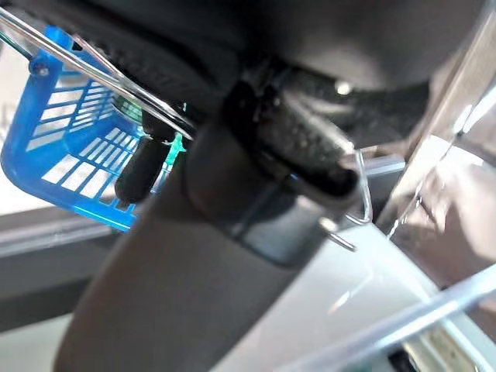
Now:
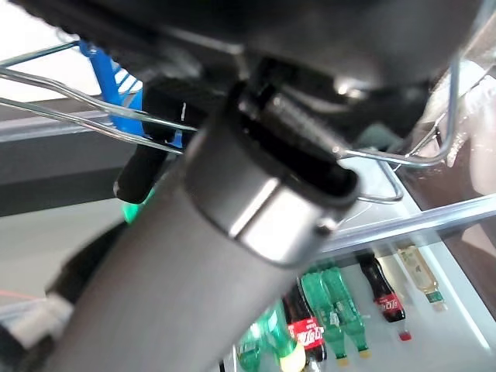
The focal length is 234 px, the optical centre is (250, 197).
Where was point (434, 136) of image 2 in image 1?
[418, 203]
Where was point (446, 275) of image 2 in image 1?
[481, 355]
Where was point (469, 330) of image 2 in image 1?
out of view
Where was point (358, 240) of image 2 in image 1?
[389, 340]
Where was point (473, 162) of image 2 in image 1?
[464, 224]
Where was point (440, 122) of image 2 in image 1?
[420, 190]
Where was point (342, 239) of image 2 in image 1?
[371, 342]
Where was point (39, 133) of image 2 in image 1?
[11, 248]
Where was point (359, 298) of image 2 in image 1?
out of view
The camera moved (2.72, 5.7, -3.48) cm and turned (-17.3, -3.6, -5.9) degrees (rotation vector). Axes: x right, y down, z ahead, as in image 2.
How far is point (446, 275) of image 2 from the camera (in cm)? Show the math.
In image 1: (481, 355)
Lens distortion: too large to triangulate
Depth by eye ≈ 74.7 cm
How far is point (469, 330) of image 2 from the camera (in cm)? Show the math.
In image 1: out of view, so can't triangulate
Depth by eye ≈ 66.8 cm
